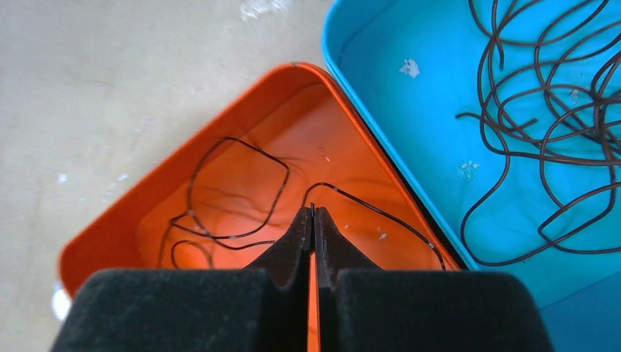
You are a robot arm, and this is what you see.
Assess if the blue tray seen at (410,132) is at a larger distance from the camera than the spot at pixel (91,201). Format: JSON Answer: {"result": false}
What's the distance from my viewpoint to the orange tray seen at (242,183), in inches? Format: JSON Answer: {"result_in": 8.0}
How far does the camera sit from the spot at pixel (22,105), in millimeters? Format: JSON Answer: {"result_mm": 238}
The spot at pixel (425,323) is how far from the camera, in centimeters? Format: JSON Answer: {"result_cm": 3.1}
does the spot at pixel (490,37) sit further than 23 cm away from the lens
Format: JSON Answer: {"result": false}
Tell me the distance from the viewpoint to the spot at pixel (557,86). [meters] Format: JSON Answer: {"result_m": 0.145}
